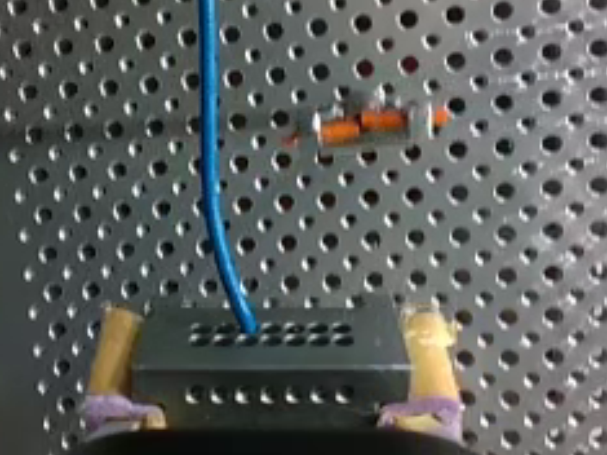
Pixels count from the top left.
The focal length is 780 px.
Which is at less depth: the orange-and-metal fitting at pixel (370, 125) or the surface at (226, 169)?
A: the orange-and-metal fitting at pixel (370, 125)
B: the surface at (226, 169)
A
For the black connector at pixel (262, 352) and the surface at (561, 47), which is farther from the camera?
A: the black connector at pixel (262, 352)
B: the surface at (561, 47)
B
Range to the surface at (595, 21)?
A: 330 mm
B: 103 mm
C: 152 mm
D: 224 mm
A
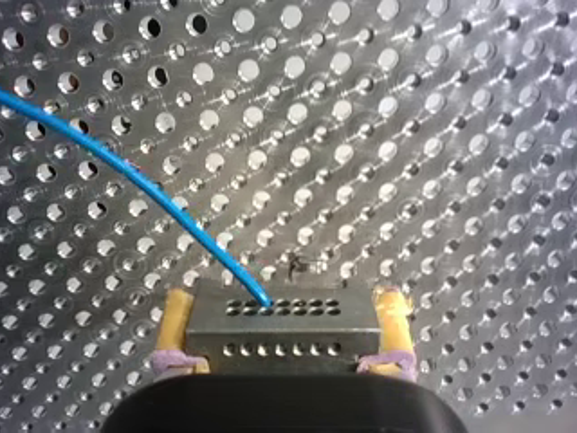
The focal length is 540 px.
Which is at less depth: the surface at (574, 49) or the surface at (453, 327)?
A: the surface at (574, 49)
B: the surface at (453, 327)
A
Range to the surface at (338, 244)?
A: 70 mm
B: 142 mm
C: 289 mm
C
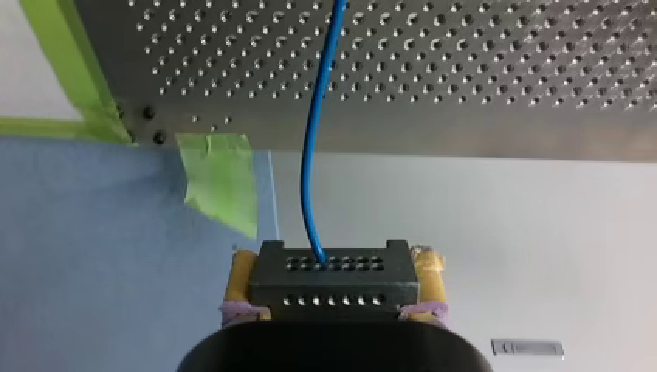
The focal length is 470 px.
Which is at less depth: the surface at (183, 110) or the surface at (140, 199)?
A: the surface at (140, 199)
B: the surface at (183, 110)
B
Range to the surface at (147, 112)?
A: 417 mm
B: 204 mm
A
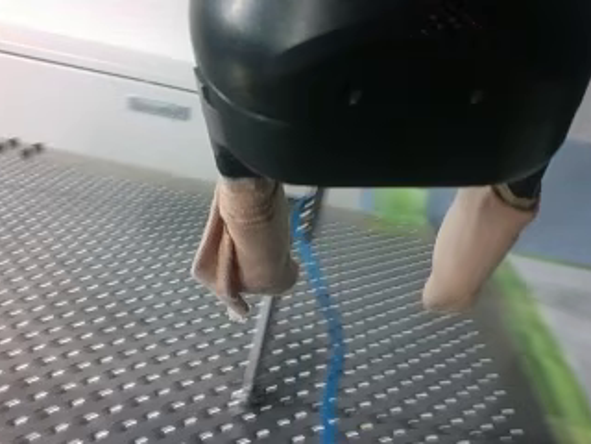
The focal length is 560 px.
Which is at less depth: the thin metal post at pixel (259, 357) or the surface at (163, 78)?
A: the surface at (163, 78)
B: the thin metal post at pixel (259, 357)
B
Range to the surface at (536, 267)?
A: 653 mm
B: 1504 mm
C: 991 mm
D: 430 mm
A
